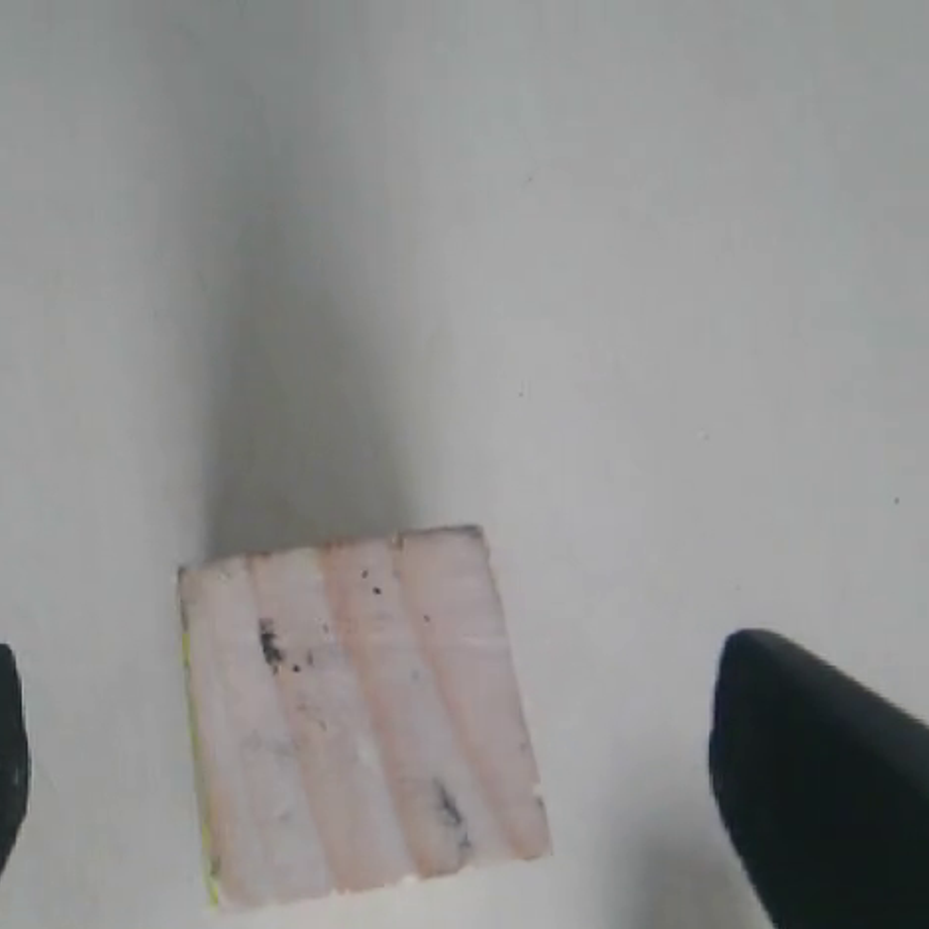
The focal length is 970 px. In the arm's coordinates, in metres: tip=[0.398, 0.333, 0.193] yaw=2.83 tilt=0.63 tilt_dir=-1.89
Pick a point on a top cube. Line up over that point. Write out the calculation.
Top cube: at (363, 712)
Where the gripper would land: (362, 713)
Error right in the image ≈ 0.000 m
Error up in the image ≈ 0.000 m
Image right, in the arm's axes = (cos(yaw), sin(yaw)) = (cos(2.83), sin(2.83)) = (-0.952, 0.307)
Image up, in the arm's axes = (-sin(yaw), cos(yaw)) = (-0.307, -0.952)
Move = error right × image right + error up × image up = 0.000 × (-0.952, 0.307) + 0.000 × (-0.307, -0.952) = (0.000, 0.000) m
New position = tip + move = (0.398, 0.333) + (0.000, 0.000) = (0.398, 0.333) m
Distance to move = √(0.000² + 0.000²) = 0.000 m
Lined up already (within 0.02 m)? 0.000 < 0.02, so yes
